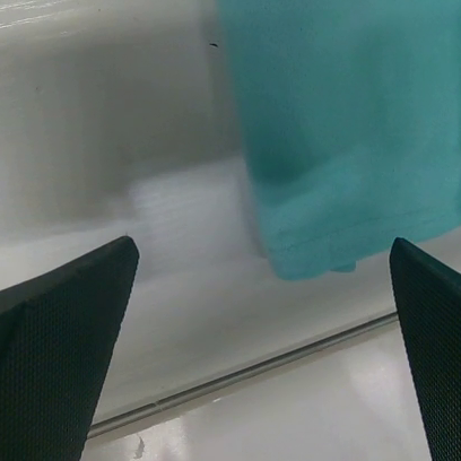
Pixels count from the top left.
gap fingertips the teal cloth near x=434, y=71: 86mm
